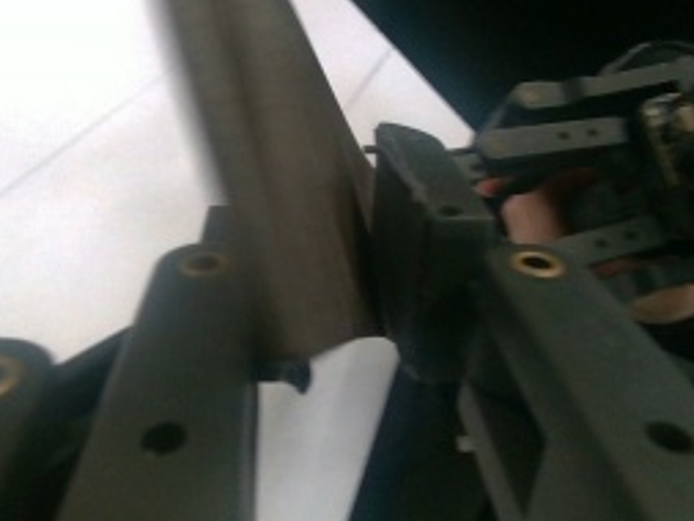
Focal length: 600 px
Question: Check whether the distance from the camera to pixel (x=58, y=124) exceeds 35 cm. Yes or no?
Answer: no

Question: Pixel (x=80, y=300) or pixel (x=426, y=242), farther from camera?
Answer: Pixel (x=80, y=300) is deeper.

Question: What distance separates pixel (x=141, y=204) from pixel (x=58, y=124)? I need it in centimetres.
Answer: About 4.9 cm.

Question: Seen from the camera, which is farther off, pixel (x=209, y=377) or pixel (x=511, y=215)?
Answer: Pixel (x=511, y=215) sits farther back.

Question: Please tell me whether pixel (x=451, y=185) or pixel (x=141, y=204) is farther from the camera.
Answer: Pixel (x=141, y=204) is further away.

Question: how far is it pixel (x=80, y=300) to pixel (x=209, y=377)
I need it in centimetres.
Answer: I get 18.4 cm.

